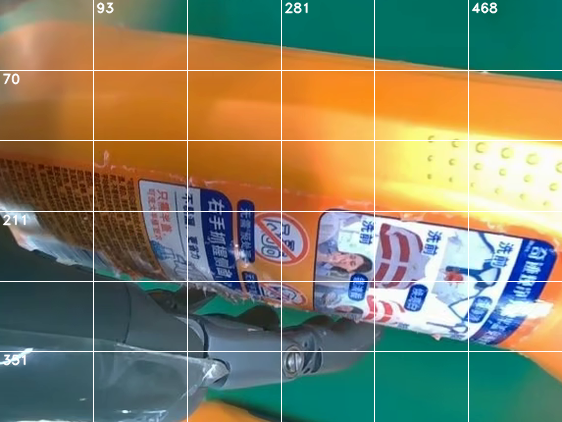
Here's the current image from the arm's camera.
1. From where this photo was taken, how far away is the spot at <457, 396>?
about 8.4 inches
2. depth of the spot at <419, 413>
about 8.7 inches
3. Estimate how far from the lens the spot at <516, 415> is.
about 8.1 inches
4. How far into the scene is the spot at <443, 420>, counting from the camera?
about 8.6 inches
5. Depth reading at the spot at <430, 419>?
about 8.7 inches
